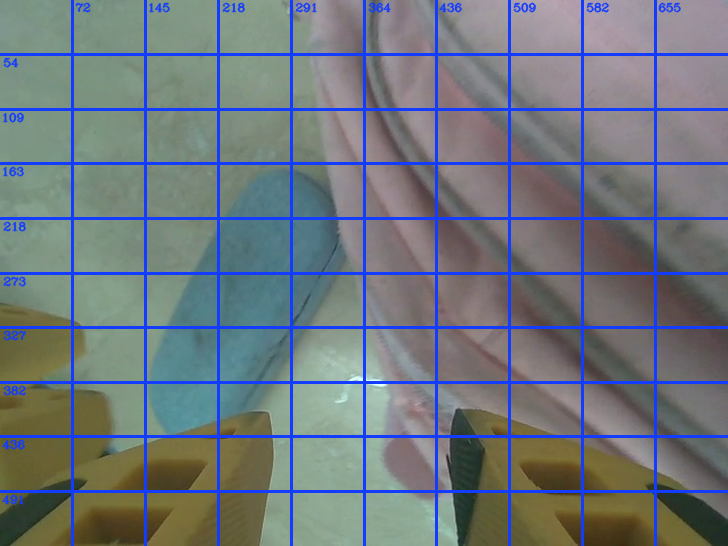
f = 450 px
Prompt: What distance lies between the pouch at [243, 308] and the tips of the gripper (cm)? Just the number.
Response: 15.0

